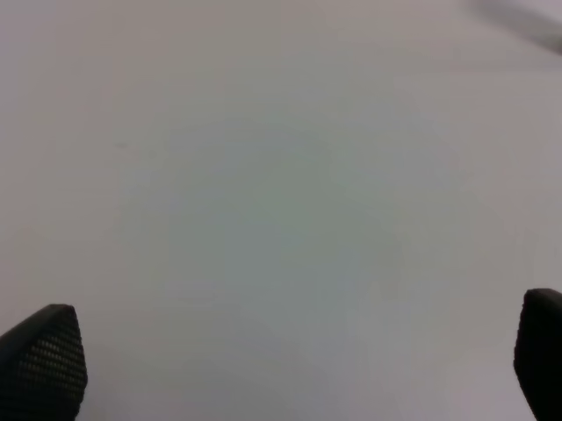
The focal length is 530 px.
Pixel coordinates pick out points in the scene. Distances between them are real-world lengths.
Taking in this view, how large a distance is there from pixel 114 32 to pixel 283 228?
276mm

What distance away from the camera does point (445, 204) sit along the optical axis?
1.417 feet

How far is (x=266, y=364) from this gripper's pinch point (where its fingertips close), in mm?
250

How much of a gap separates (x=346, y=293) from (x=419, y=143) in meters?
0.16

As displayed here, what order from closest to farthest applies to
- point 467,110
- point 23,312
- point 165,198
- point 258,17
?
1. point 23,312
2. point 165,198
3. point 467,110
4. point 258,17

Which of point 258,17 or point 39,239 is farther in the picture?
point 258,17

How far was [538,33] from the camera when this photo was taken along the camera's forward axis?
21.52 inches

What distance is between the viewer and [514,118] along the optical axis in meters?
0.48

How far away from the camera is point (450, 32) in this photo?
0.54 m

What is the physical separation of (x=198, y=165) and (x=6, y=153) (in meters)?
0.16

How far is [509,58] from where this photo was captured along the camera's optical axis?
1.726 feet

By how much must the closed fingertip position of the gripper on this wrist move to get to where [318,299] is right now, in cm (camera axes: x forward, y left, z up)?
(26.5, -2.1, -3.5)

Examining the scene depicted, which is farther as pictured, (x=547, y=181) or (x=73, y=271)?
(x=547, y=181)

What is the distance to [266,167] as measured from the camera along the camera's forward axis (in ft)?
1.47

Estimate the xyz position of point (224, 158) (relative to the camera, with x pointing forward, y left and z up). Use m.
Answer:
(0.450, 0.050, 0.045)

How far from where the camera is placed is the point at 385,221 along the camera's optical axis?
0.42 meters

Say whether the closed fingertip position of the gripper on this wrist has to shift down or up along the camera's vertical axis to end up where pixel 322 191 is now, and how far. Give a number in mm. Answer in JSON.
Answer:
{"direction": "up", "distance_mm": 44}

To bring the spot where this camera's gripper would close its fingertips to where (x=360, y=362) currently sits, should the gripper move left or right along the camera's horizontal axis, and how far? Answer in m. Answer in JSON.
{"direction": "right", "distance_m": 0.048}

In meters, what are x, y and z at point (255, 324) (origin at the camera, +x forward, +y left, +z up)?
(0.373, 0.019, -0.079)

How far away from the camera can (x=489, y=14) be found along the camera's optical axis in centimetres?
56.1

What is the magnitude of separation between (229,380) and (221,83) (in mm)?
271

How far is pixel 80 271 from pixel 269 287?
13.7 cm

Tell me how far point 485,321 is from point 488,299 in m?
0.02

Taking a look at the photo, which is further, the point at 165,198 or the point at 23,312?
the point at 165,198

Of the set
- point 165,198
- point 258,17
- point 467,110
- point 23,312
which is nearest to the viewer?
point 23,312

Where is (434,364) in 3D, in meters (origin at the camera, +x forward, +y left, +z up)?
(0.362, -0.101, -0.103)

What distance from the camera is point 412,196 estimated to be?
435 mm
